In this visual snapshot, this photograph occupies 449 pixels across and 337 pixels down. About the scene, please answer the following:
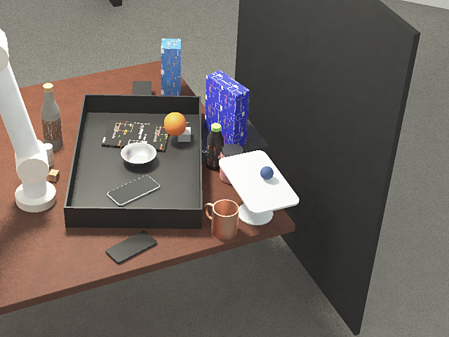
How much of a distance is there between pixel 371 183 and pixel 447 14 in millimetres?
2635

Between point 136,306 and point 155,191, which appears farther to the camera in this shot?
point 136,306

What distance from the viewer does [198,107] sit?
3.032 meters

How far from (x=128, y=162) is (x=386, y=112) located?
82.0 centimetres

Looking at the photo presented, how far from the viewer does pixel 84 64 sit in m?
4.454

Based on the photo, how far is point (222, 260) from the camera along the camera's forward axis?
3368mm

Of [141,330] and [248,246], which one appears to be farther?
[248,246]

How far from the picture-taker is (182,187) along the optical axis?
8.955 ft

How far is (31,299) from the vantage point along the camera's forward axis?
233.6 cm

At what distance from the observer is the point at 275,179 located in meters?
2.571

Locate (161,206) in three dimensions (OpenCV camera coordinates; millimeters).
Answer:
(-191, 114, 2653)

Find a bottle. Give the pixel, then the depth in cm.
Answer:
(214, 147), 275.1 cm

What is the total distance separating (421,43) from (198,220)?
262.9 centimetres

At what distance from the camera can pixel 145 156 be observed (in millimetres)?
2840

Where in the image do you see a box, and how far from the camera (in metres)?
(170,67), 3.022 metres

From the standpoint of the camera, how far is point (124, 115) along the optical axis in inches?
119.13

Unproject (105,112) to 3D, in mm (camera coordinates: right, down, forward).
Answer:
(-413, -194, 3034)

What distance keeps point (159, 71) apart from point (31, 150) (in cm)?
88.7

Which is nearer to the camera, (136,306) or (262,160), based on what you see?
(262,160)
